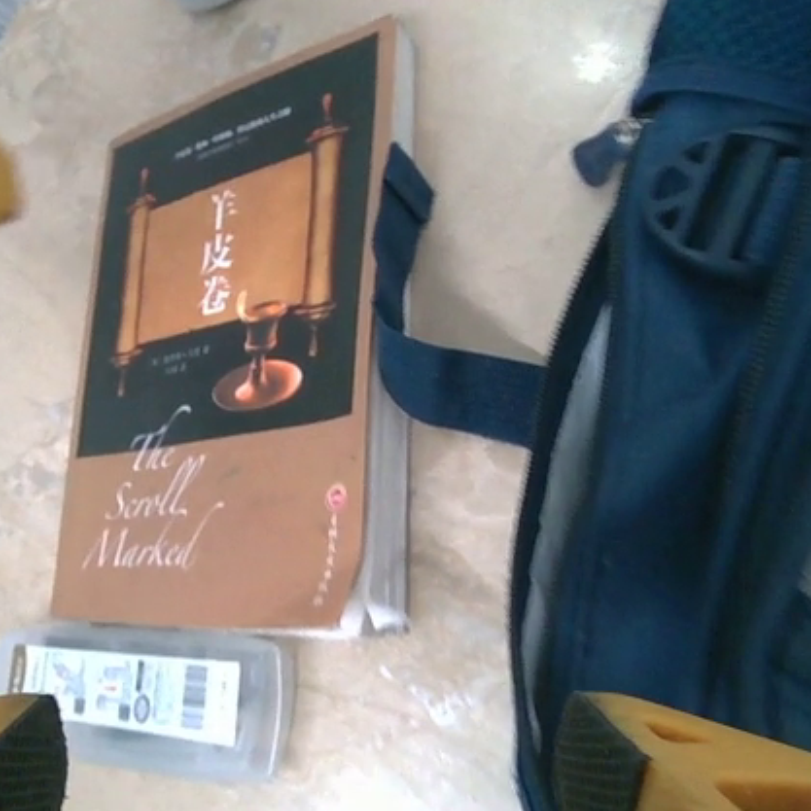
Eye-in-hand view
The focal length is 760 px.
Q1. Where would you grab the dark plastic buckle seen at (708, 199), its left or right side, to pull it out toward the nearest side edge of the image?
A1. right

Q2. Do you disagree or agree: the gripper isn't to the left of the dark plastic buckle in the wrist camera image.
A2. disagree

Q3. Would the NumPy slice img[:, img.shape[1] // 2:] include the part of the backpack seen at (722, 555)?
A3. yes

